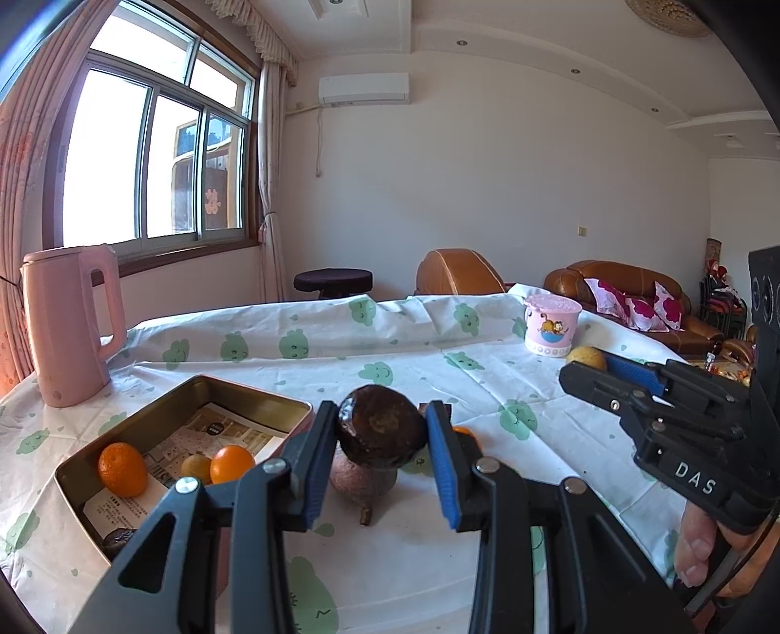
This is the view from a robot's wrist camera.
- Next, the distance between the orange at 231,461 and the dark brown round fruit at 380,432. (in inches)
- 5.7 inches
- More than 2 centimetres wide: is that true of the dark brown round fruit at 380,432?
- yes
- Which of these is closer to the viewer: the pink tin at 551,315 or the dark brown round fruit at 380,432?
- the dark brown round fruit
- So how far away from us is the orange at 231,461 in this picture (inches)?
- 7.2 inches
